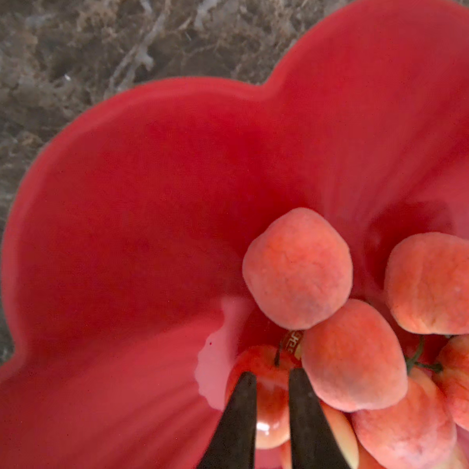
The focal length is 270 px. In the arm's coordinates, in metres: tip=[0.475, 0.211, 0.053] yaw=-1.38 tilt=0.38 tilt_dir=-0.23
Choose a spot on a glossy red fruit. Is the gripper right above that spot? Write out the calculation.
Glossy red fruit: at (270, 407)
Where the gripper would land: (265, 349)
Offset right in the image ≈ 0.000 m
Offset up in the image ≈ -0.015 m
Image right, in the arm's axes = (cos(yaw), sin(yaw)) = (cos(-1.38), sin(-1.38)) = (0.190, -0.982)
Image up, in the arm's axes = (-sin(yaw), cos(yaw)) = (0.982, 0.190)
Move = offset right * image right + offset up * image up = 0.000 * (0.190, -0.982) + (-0.015) * (0.982, 0.190) = (-0.015, -0.003) m
Target = tip + move = (0.475, 0.211) + (-0.015, -0.003) = (0.460, 0.208) m
Length of the move = sqrt((-0.015)^2 + (-0.003)^2) = 0.015 m
Lined up (within 0.02 m)? 0.015 < 0.02, so yes
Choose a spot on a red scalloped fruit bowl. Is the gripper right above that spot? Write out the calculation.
Red scalloped fruit bowl: at (140, 205)
Where the gripper would land: (265, 349)
Offset right in the image ≈ -0.040 m
Offset up in the image ≈ 0.061 m
Image right, in the arm's axes = (cos(yaw), sin(yaw)) = (cos(-1.38), sin(-1.38)) = (0.190, -0.982)
Image up, in the arm's axes = (-sin(yaw), cos(yaw)) = (0.982, 0.190)
Move = offset right * image right + offset up * image up = -0.040 * (0.190, -0.982) + 0.061 * (0.982, 0.190) = (0.052, 0.051) m
Target = tip + move = (0.475, 0.211) + (0.052, 0.051) = (0.527, 0.262) m
Length of the move = sqrt(0.052^2 + 0.051^2) = 0.073 m
Lined up (within 0.02 m)? 0.073 >= 0.02, so no
